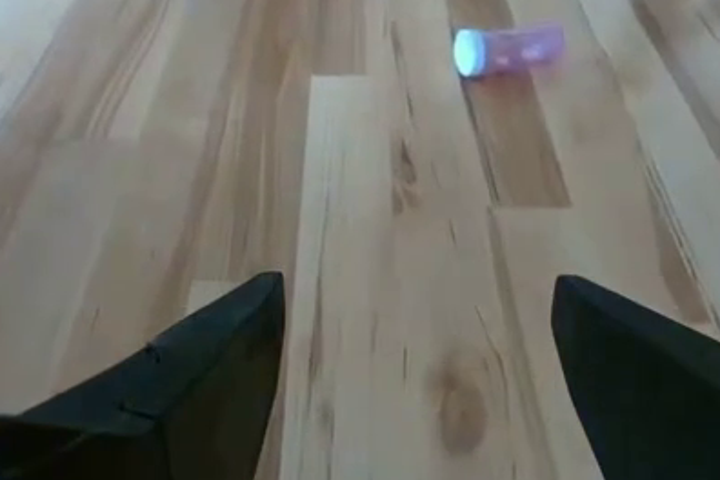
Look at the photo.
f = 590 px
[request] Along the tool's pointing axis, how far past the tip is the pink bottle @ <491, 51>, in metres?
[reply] ~0.253 m
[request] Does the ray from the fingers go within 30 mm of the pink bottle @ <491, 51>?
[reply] No
